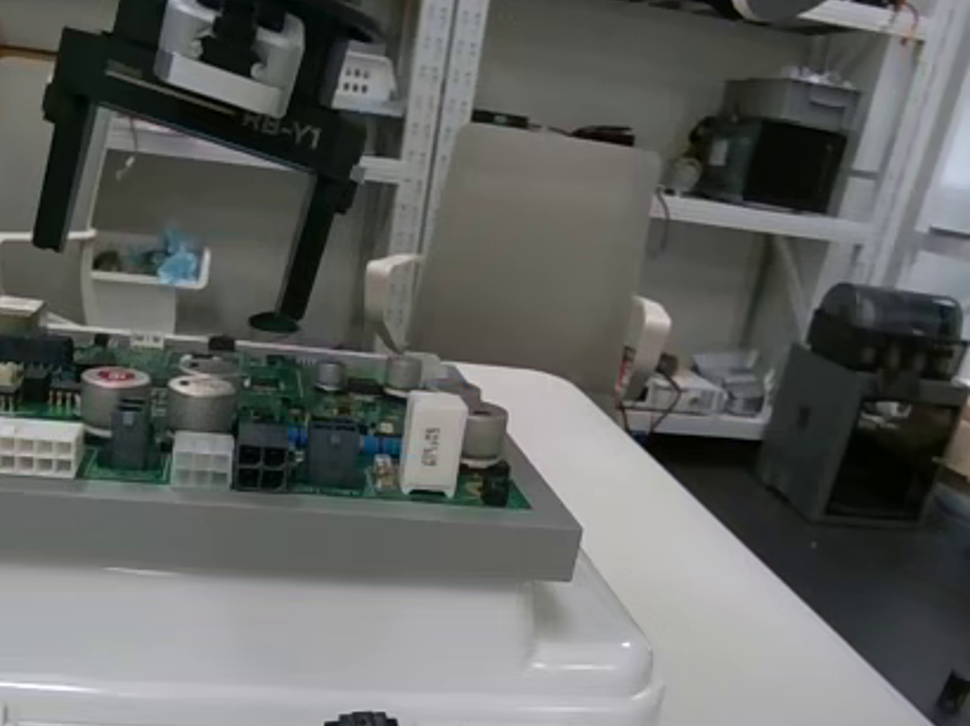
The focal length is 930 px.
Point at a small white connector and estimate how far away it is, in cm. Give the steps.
Position in the image: (190, 457)
Endpoints: (173, 459), (233, 459)
Apparent size = 233 − 173 = 60 px
True size ≈ 1.4 cm
Depth = focal length × true size ÷ apparent size = 930 × 1.4 ÷ 60 = 21.7 cm
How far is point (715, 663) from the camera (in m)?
0.492
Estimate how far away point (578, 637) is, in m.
0.260
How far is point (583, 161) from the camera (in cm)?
193.5
